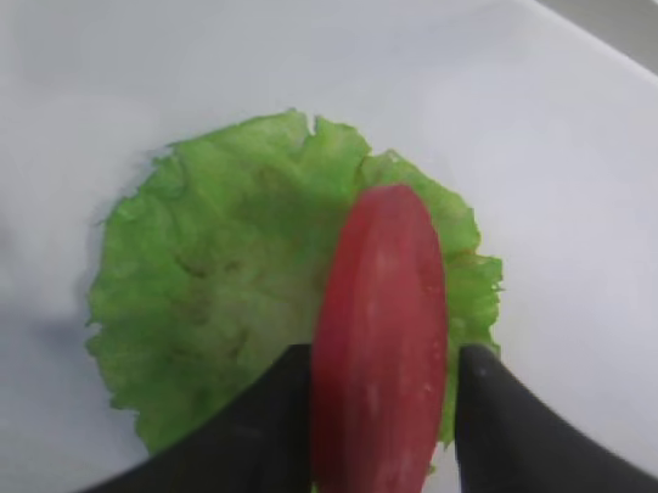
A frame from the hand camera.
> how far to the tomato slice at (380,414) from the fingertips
2 cm
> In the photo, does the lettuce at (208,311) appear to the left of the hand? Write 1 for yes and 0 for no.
1
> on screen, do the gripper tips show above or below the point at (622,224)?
below
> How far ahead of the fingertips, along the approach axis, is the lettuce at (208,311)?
5 cm
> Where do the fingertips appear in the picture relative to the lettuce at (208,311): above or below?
below
